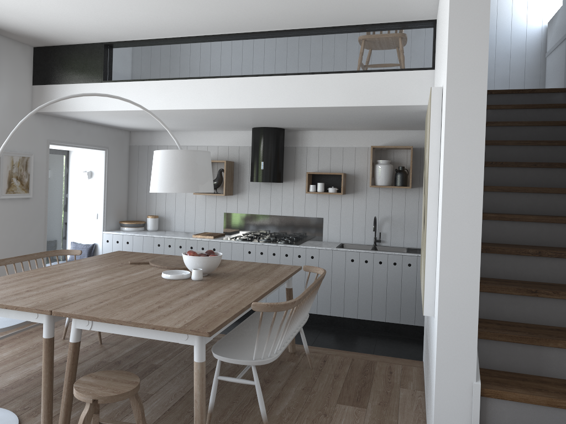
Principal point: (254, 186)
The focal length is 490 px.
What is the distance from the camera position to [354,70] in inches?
167

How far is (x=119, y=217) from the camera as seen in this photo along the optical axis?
6844mm

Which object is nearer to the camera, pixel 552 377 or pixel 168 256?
pixel 552 377

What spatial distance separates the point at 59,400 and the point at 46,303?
860mm

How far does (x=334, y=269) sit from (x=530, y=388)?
331 centimetres

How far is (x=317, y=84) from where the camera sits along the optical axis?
168 inches

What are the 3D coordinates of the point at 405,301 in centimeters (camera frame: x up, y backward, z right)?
(-125, -530, 164)

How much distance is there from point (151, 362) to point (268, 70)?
2714mm

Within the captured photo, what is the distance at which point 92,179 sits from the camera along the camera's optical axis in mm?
6561

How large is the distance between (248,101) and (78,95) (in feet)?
5.78

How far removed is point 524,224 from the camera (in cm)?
318

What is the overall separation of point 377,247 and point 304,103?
7.76 ft

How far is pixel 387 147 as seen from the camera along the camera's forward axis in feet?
18.5

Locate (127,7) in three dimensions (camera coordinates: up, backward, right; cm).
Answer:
(143, -390, -102)

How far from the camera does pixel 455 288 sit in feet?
7.46

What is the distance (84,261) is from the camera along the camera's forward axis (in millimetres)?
4184

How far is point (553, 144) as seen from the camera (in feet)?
12.6

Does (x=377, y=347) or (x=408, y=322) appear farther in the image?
(x=408, y=322)

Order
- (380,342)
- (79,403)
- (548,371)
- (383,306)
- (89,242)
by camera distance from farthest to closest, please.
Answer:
(89,242)
(383,306)
(380,342)
(79,403)
(548,371)

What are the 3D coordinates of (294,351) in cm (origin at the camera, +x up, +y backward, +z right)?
(-145, -426, 35)

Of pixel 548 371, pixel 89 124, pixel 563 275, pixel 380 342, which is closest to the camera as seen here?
pixel 548 371

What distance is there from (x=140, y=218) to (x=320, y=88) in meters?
3.74

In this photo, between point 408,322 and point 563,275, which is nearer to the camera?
point 563,275
